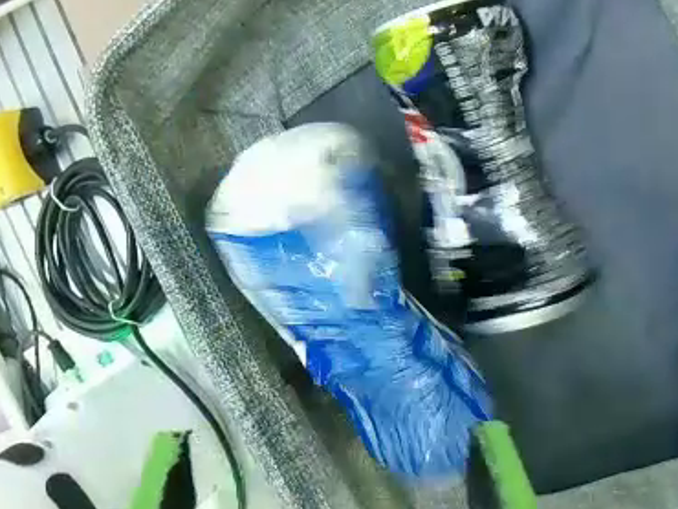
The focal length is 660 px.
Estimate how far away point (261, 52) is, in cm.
26.5
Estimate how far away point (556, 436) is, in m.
0.267
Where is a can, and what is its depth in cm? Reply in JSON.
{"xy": [506, 253], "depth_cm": 22.0}
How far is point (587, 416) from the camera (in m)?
0.259
